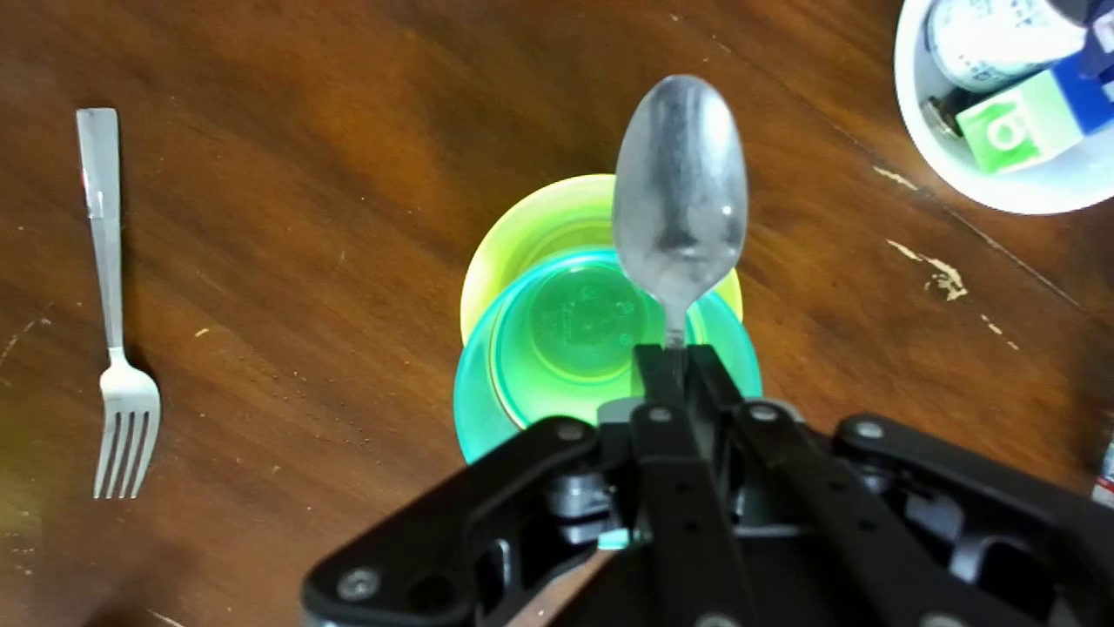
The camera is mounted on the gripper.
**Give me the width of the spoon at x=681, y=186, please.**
~0.035 meters.

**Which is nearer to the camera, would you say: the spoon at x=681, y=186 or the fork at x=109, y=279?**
The spoon.

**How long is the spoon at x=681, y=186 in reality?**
~0.069 meters.

